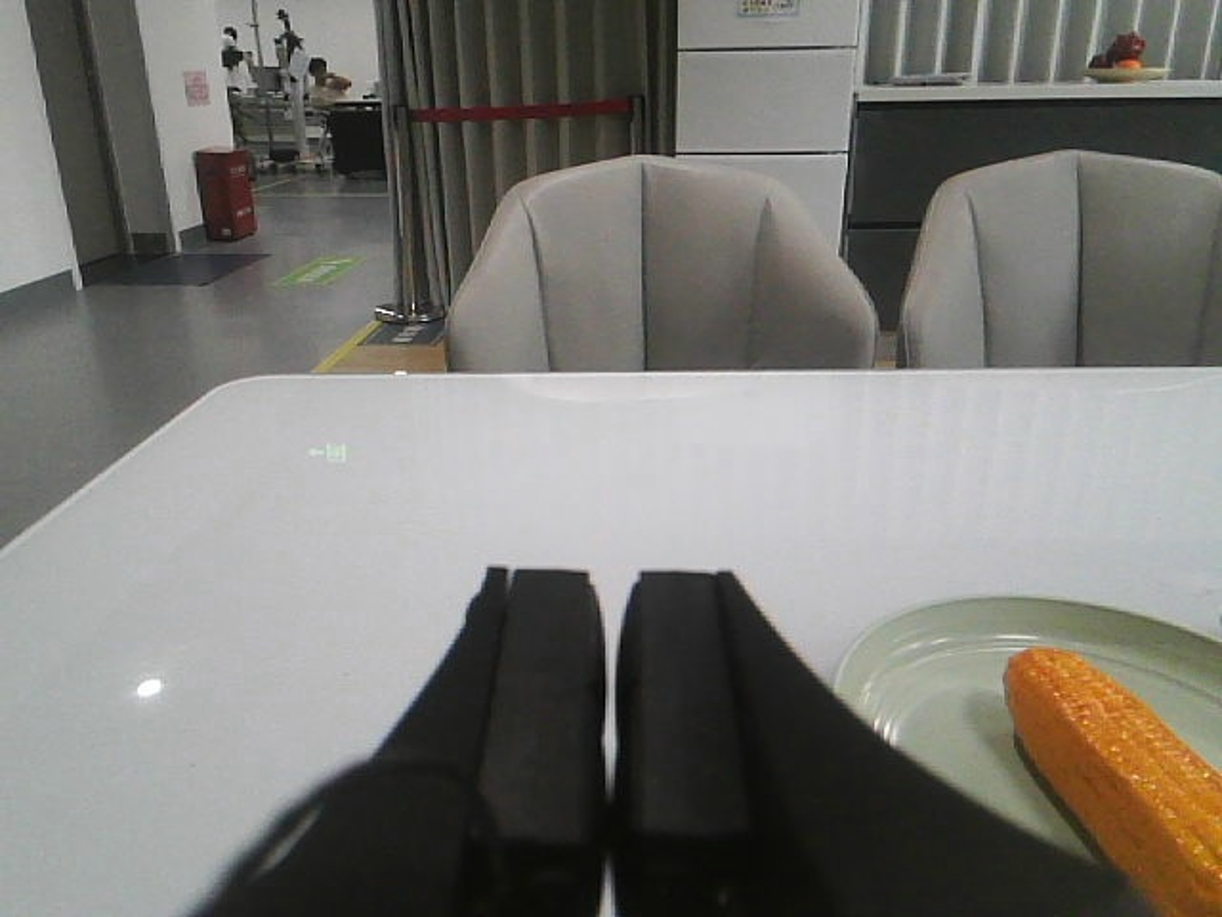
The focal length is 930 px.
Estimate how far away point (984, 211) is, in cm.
112.7
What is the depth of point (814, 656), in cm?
45.2
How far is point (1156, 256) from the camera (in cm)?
111.3
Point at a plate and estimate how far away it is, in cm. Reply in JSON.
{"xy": [923, 673], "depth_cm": 41.8}
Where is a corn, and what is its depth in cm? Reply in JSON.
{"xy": [1135, 784], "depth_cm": 30.6}
